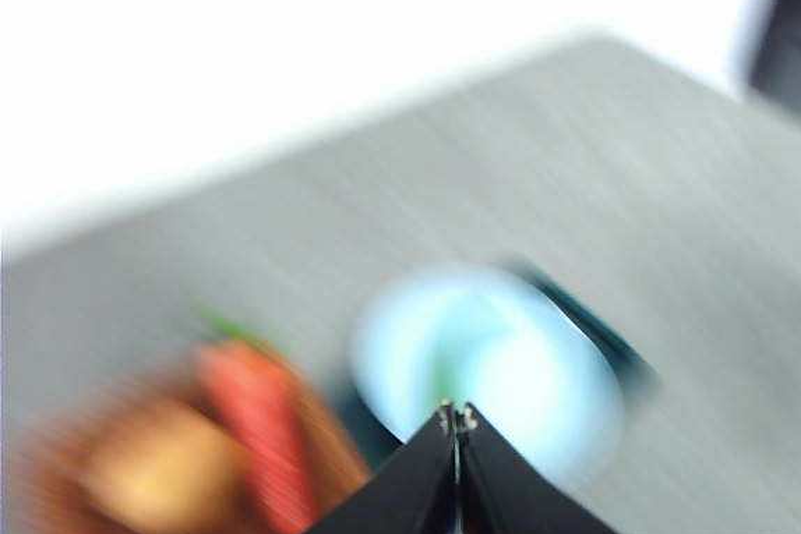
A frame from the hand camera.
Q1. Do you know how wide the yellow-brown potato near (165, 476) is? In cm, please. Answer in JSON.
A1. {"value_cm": 10.2}

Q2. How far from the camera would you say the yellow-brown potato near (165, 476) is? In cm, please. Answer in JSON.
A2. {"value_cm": 43.0}

